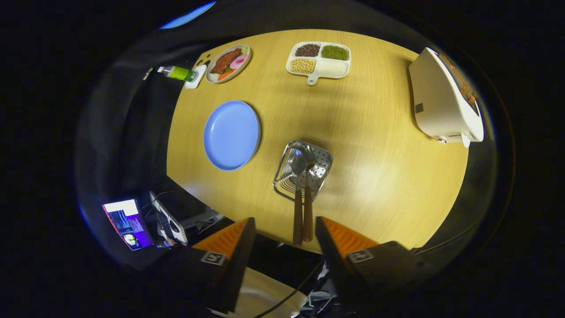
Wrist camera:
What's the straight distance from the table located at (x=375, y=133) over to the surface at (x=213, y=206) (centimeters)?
52.1 cm

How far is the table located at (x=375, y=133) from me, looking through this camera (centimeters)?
24.1 cm

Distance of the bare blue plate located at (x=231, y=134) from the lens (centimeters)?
36.4 cm

